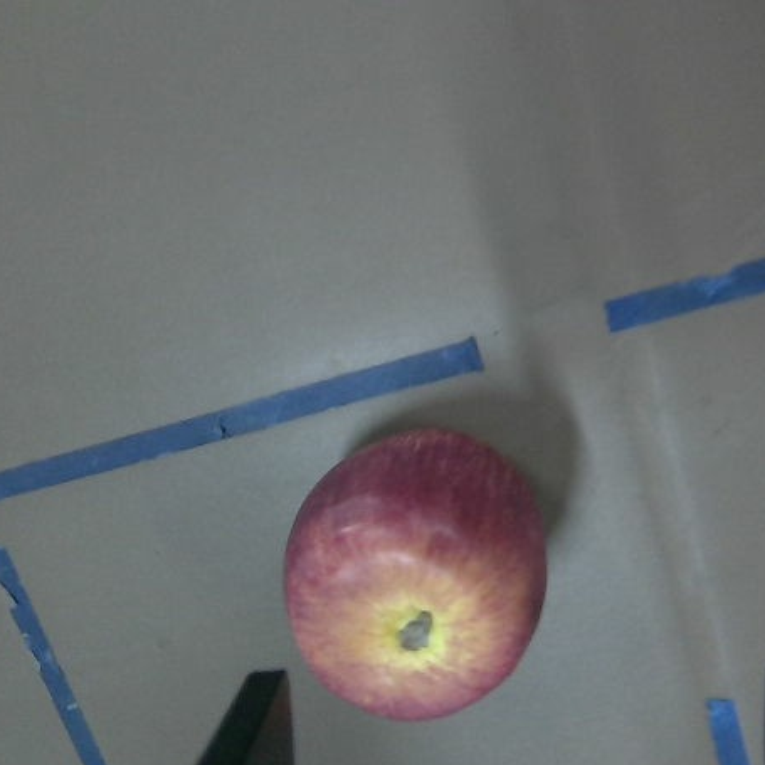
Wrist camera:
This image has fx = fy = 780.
Is the maroon apple on the gripper's right or left side? Use a full sentence.
Answer:
Relative to the gripper, the maroon apple is on the left.
Along the approach axis only, how far from the fingertips to the maroon apple? Use a full sentence.
Answer:
Looking down the gripper's axis, the fingertips are behind the maroon apple by 0.04m.
Is moving up or moving down in the wrist cam view what aims the gripper at the maroon apple? Use a full sentence.
Answer:
In the wrist camera image, pointing straight at the maroon apple requires the gripper to move up.
